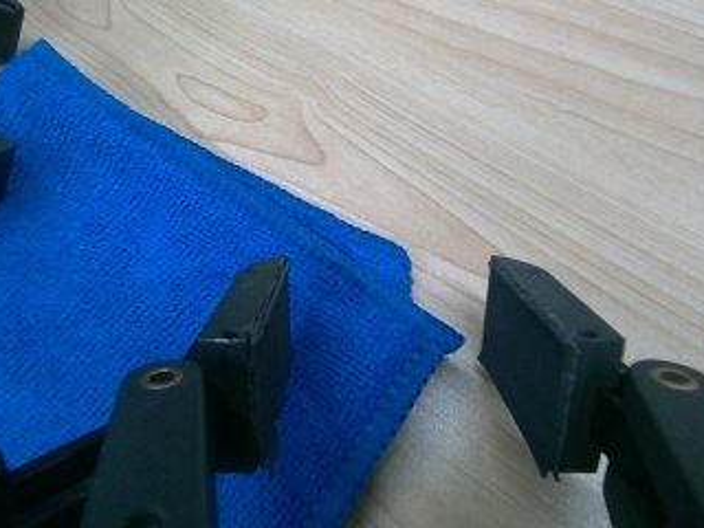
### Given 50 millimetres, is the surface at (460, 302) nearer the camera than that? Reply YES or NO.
NO

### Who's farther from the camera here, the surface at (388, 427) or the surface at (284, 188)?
The surface at (284, 188)

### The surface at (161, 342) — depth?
100 millimetres

